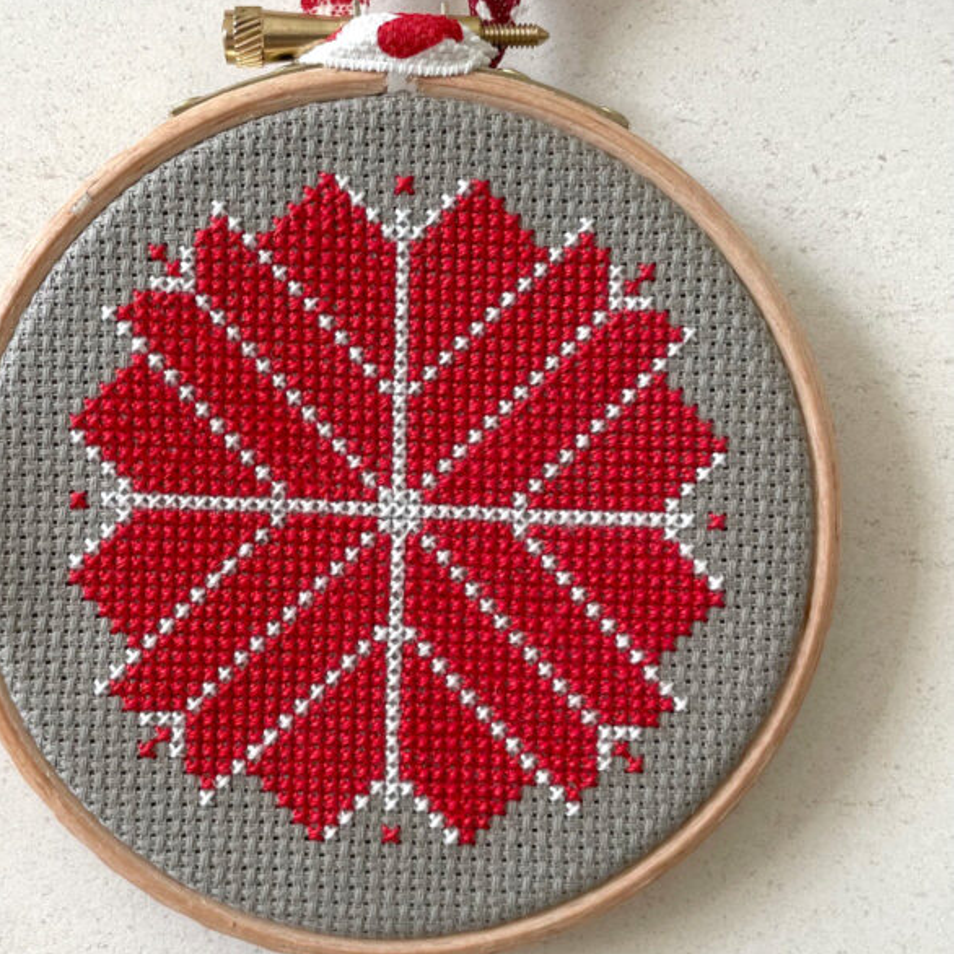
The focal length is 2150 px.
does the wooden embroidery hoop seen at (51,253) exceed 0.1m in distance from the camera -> yes
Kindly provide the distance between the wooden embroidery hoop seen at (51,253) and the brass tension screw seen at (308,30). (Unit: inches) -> roughly 1.6in
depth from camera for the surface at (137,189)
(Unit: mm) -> roughly 252mm
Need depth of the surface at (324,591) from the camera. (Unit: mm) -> roughly 253mm
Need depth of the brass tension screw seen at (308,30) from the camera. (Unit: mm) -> roughly 254mm
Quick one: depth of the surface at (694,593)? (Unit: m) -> roughly 0.252m
